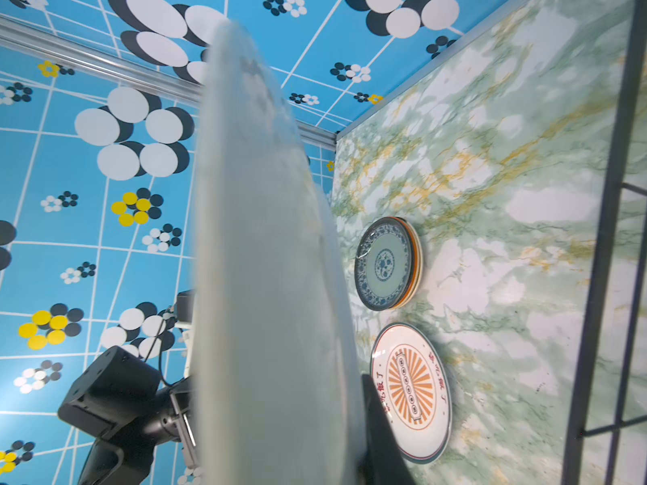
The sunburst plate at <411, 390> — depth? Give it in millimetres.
From the lens, the sunburst plate at <411, 390> is about 402 millimetres away.

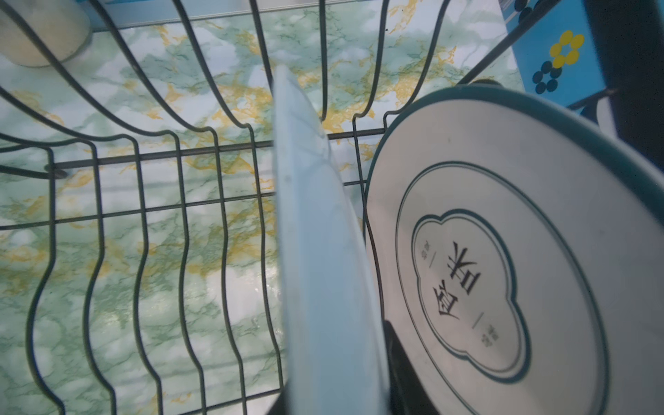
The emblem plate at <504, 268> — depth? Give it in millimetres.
From the lens, the emblem plate at <504, 268> is about 87 millimetres away.

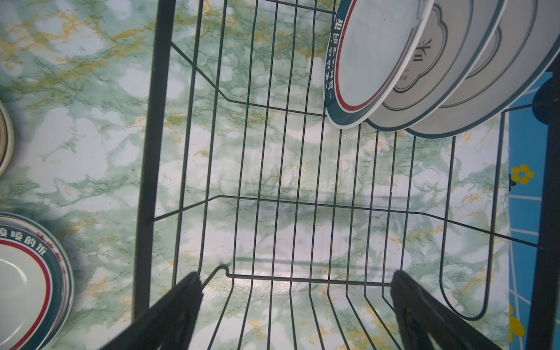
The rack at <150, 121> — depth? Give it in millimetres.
From the lens, the rack at <150, 121> is about 132 millimetres away.

